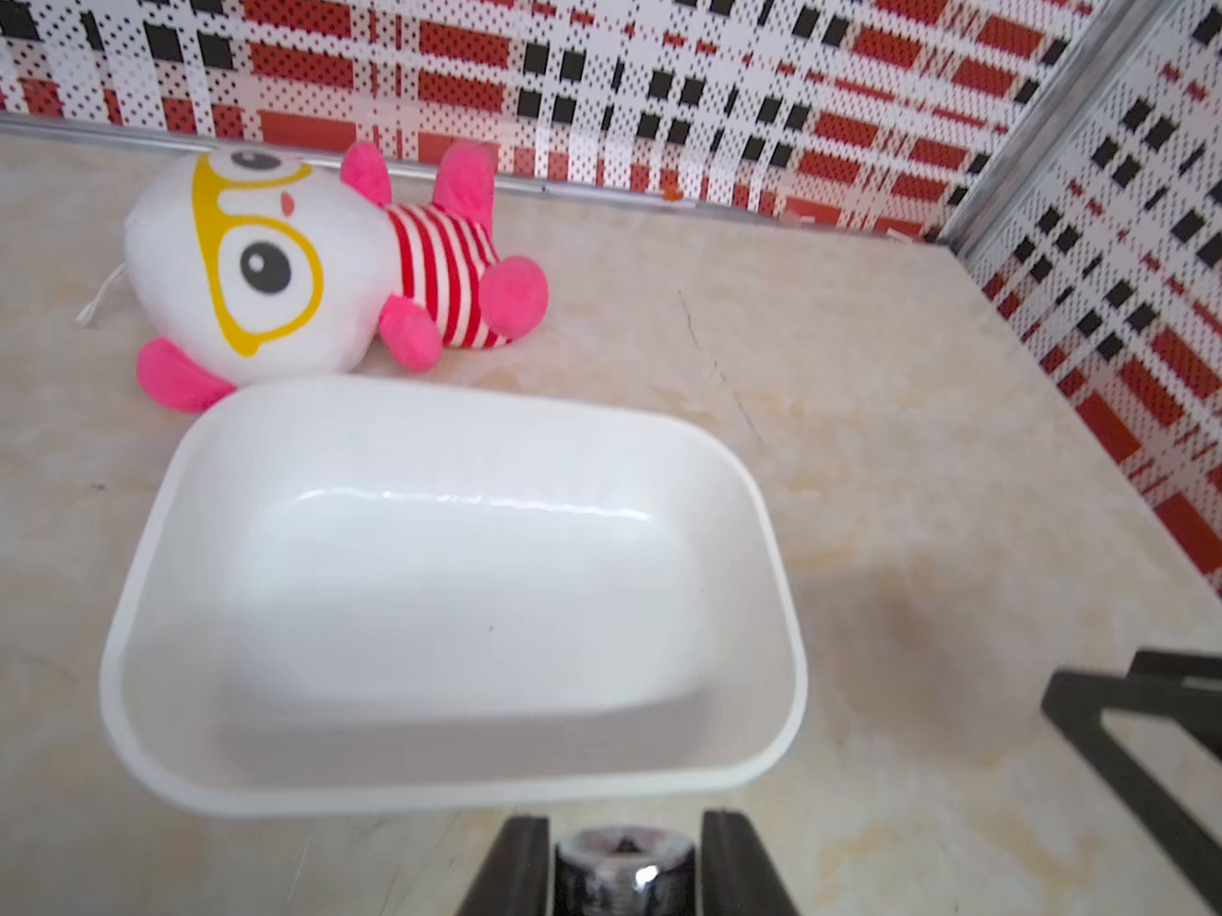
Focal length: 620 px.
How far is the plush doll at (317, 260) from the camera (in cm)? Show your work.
Real size ≈ 18.1 cm
Edge pixels: (136, 294), (491, 229)
Size in the image = √((491 - 136)² + (294 - 229)²) = 361 px
Depth = focal length × real size / size in the image = 620 × 18.1 / 361 = 31.1 cm
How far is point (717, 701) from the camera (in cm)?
30.1
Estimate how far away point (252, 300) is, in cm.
28.3
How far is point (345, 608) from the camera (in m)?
0.28
